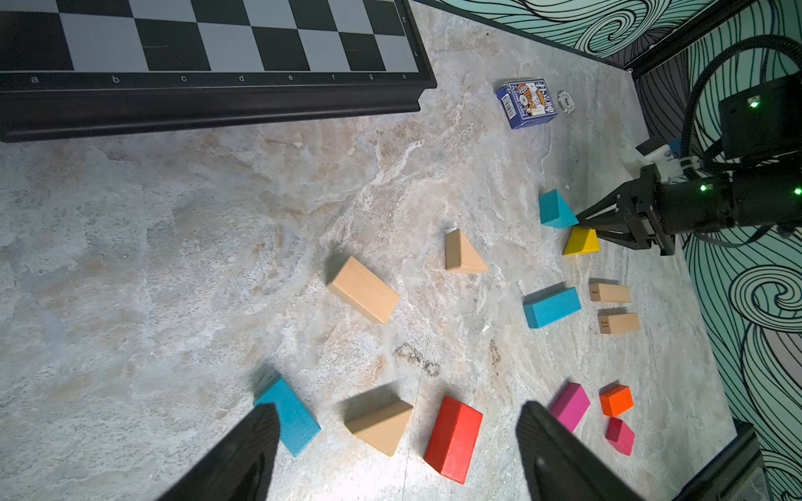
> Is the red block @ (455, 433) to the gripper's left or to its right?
Right.
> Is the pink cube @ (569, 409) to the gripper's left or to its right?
Right.
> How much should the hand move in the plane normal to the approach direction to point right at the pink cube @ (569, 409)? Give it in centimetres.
Right 21 centimetres, down 22 centimetres.
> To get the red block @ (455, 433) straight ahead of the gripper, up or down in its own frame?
Down.
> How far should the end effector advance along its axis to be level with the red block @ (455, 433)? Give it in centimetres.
10 centimetres.
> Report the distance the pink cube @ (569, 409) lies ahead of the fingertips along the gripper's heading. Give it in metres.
0.16 metres.
